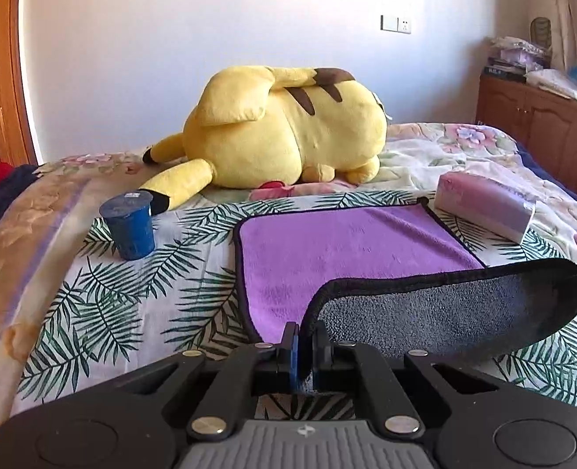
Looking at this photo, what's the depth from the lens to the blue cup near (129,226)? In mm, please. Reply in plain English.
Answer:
Estimated at 339 mm.
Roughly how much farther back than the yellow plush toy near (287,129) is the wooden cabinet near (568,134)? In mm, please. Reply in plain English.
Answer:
The gap is 440 mm.
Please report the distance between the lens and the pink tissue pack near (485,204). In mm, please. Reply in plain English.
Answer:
It's 406 mm away.
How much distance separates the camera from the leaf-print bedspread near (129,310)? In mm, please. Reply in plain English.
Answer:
It's roughly 291 mm from the lens.
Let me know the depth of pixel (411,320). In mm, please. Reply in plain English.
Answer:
160 mm from the camera.
